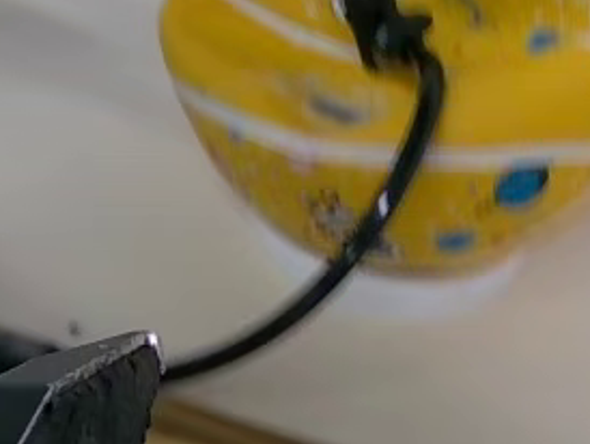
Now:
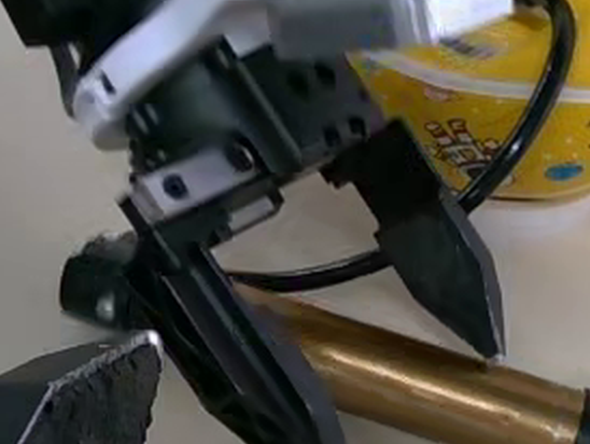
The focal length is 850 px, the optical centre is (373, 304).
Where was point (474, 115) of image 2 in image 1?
[343, 182]
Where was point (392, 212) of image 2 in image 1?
moved
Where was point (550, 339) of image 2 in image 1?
[443, 424]
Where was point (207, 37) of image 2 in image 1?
moved
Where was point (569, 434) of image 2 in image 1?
out of view
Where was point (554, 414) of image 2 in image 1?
out of view
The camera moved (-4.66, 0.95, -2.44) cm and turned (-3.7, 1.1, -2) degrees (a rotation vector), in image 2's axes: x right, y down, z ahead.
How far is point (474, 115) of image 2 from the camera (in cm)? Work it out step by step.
Same point in image 1: (343, 182)
Lens distortion: small
With the camera's turn undone = (343, 182) rotated by (3.7, -1.1, 2) degrees = (332, 124)
Disparity in x = 332 - 474 = -142 px
Pixels from centre = 332 - 373 = -41 px
Depth = (focal length · move right - pixels from centre · move ahead) / disparity = (850 · (-4.66) - (-41) · (-2.44)) / (-142) = (-3961 - 100.04) / (-142) = -4061.04 / (-142) = 28.6 cm
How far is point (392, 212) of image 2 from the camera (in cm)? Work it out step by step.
Same point in image 1: it moved, so can't triangulate
Estimated depth ≈ 26.8 cm
